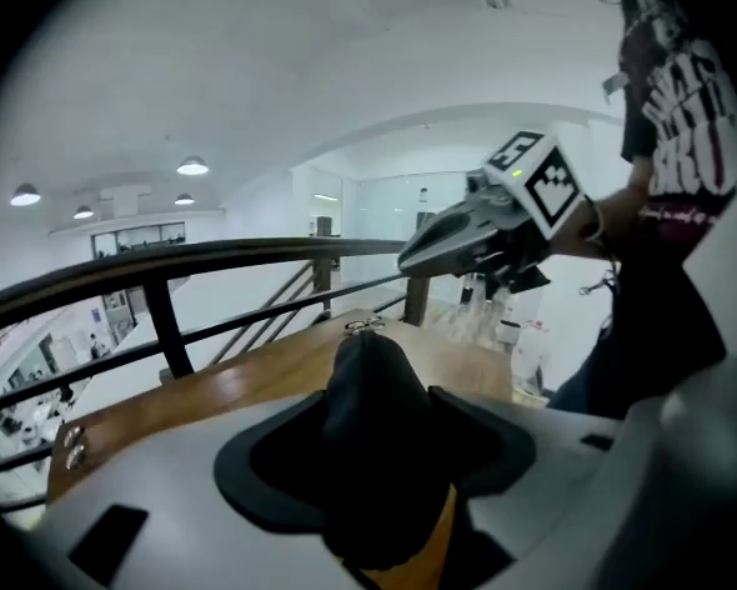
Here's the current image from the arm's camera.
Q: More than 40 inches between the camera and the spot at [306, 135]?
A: yes
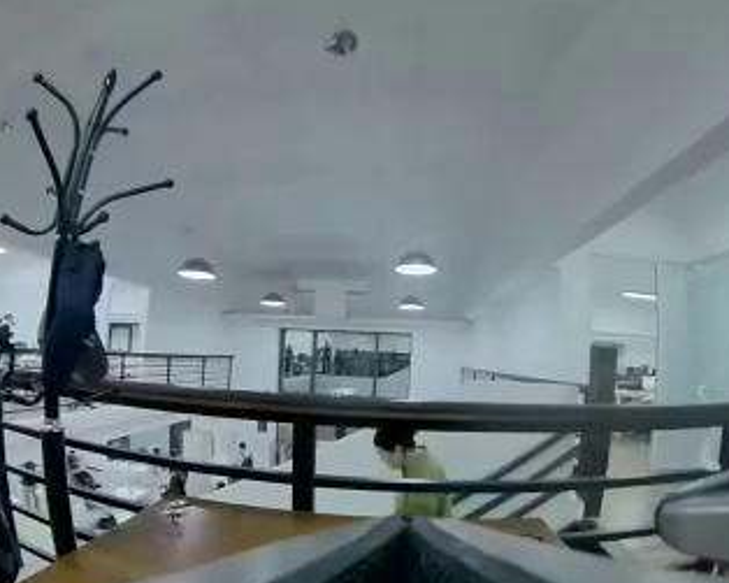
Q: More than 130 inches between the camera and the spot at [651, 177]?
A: no
